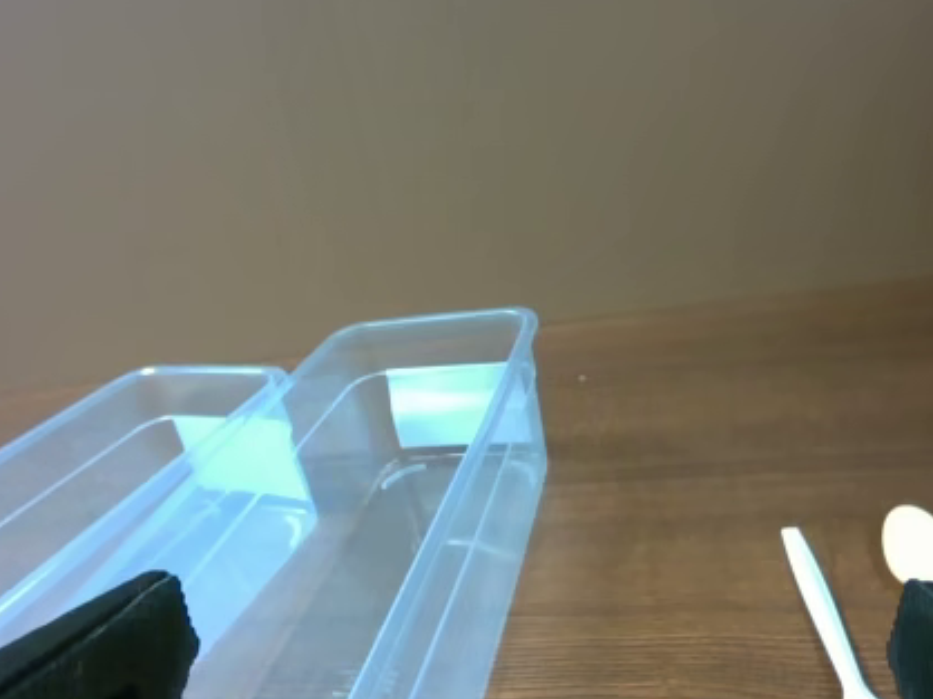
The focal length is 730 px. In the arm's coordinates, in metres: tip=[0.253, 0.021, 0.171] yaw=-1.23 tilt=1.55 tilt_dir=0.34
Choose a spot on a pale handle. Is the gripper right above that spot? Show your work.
Pale handle: at (818, 597)
Where the gripper would land: below the image
Offset right in the image ≈ 0.092 m
Offset up in the image ≈ 0.169 m
Image right, in the arm's axes = (cos(yaw), sin(yaw)) = (cos(-1.23), sin(-1.23)) = (0.334, -0.942)
Image up, in the arm's axes = (-sin(yaw), cos(yaw)) = (0.942, 0.334)
Move = offset right * image right + offset up * image up = 0.092 * (0.334, -0.942) + 0.169 * (0.942, 0.334) = (0.190, -0.030) m
Goal = tip + move = (0.253, 0.021) + (0.190, -0.030) = (0.443, -0.009) m
Length of the move = sqrt(0.190^2 + (-0.030)^2) = 0.192 m
Lined up (within 0.02 m)? 0.192 >= 0.02, so no
